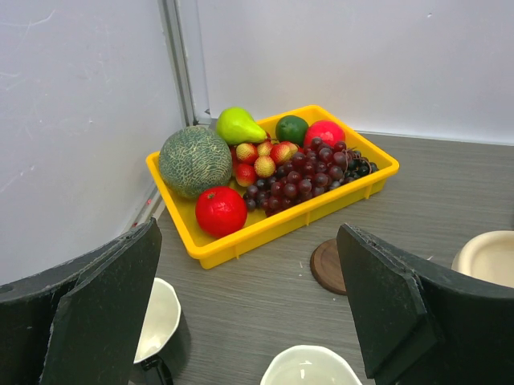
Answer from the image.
Q1. camera frame (x right, y up, z forward): where is the dark mug relative to the fingertip point, in centimeters?
A1. (-8.4, -13.2, 13.5)

Q2. To reach the netted green melon, what x, y, z offset in centimeters should be added to the fingertip position? Axes are the camera's: x right, y up, z forward.
A2. (-8.9, 6.9, 32.2)

